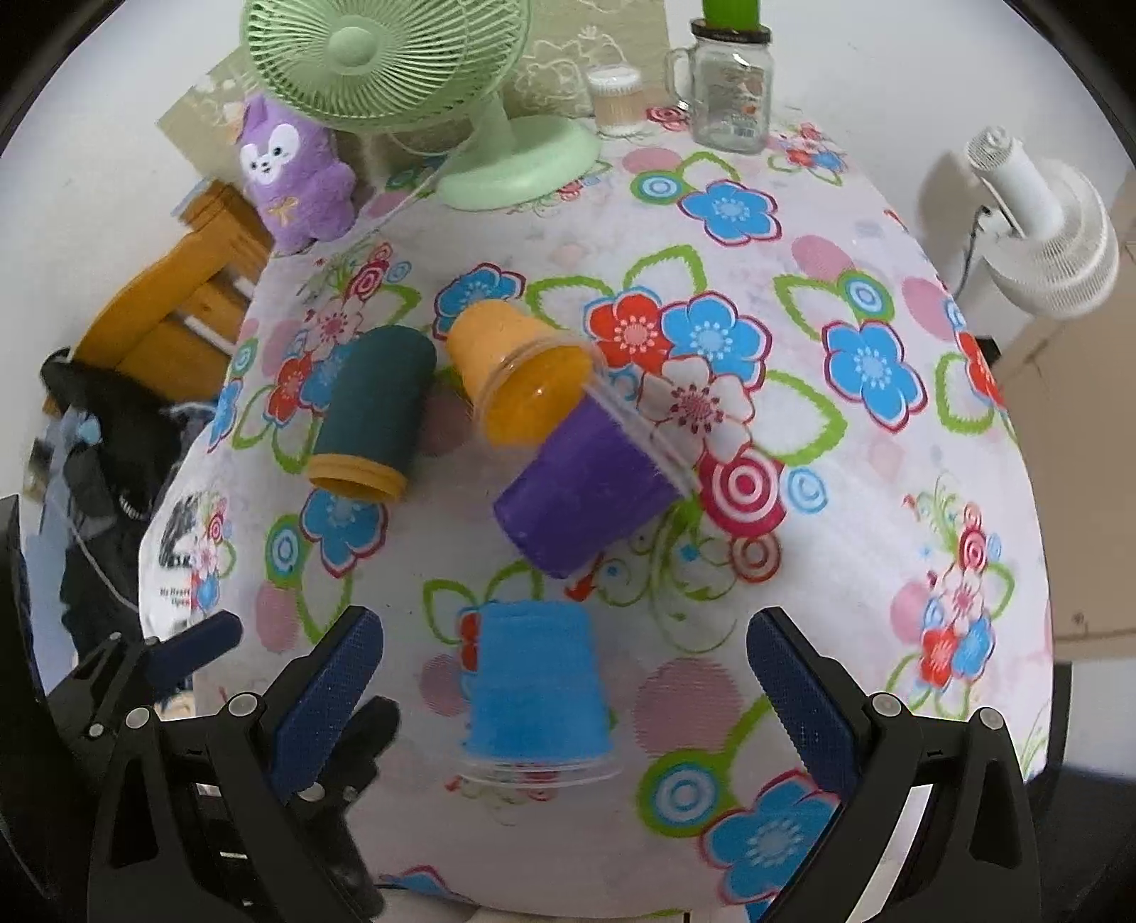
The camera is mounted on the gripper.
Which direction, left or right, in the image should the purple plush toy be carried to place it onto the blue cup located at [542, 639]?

Right

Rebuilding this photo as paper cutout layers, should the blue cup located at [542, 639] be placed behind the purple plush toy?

No

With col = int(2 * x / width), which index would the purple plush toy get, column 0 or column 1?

Column 0

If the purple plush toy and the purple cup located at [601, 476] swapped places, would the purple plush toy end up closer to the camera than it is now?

Yes

